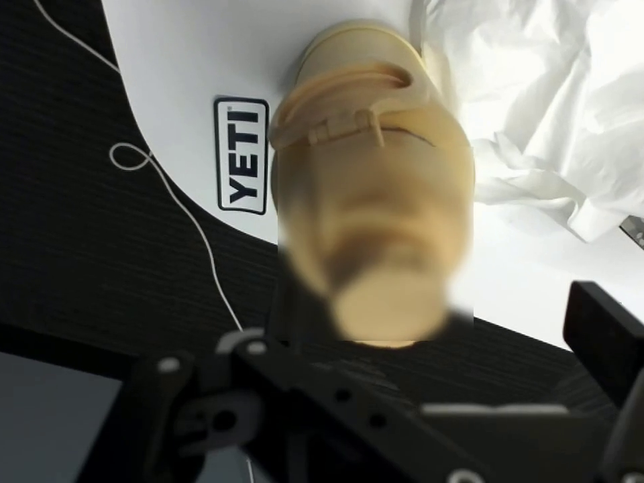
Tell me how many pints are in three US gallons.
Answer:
There are 24 US pints in three US gallons.
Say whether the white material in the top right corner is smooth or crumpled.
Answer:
It is crumpled.
how much deeper in the frame is pixel x=492, y=76 than pixel x=609, y=321
Answer:
197 millimeters.
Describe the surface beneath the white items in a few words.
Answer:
A dark, wood-grained surface
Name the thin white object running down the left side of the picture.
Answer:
A thin white cord or string
